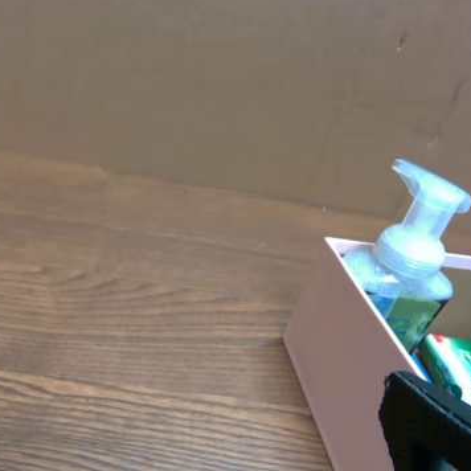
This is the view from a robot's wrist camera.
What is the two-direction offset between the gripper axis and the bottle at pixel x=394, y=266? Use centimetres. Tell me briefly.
Shift 14.7 centimetres right and 7.2 centimetres down.
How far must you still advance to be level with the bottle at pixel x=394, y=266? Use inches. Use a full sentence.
Measured along the approach axis, the fingertips are short of the bottle at pixel x=394, y=266 by 6.9 inches.
